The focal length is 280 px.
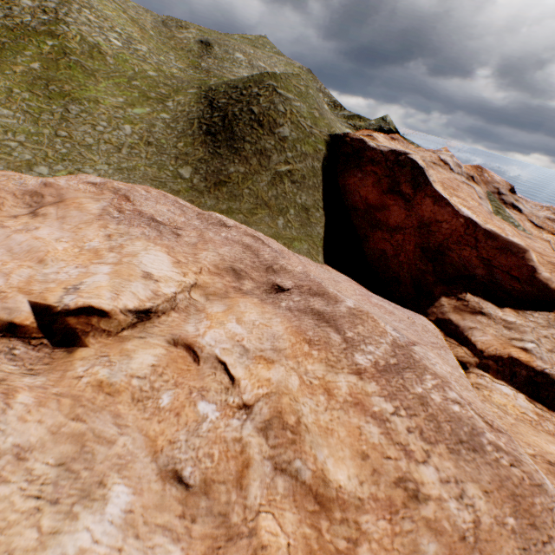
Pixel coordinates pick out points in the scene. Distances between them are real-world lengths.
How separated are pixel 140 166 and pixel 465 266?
95.5ft

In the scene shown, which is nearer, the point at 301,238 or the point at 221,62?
the point at 301,238

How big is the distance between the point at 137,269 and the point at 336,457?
12.7m

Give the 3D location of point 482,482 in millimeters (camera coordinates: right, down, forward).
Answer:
(7125, 7125, 9641)

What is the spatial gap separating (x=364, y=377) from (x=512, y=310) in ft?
57.3

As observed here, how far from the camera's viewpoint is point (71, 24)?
33812 mm

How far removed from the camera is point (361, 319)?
14938 mm

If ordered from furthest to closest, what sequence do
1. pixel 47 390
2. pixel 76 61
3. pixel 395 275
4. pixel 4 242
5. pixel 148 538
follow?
pixel 76 61
pixel 395 275
pixel 4 242
pixel 47 390
pixel 148 538

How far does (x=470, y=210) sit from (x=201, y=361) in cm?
2505

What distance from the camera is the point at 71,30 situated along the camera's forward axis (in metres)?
33.1

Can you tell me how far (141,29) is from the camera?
4597 cm

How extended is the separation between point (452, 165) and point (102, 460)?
40470mm

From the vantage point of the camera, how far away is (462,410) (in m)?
11.5

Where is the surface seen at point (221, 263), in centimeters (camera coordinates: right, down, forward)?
(-345, -88, 1712)

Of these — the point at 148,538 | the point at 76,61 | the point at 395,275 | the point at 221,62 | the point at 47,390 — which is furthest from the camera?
the point at 221,62

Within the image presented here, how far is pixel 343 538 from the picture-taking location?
28.0ft

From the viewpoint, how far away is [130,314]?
13.2 m

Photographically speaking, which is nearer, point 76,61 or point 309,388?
point 309,388

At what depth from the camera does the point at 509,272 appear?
22.8 m

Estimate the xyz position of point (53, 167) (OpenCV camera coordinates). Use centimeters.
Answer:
(-1688, -826, 2089)

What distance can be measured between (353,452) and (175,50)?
62.7m

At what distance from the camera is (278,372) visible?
12.4 metres
